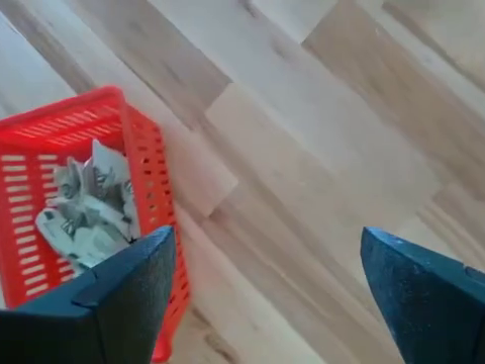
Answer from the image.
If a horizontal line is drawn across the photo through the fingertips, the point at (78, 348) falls below it.
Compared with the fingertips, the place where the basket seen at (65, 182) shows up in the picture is higher.
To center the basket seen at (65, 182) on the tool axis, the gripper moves 5 inches to the left and 1 inch down.
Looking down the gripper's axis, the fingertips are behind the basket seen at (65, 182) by 5 inches.
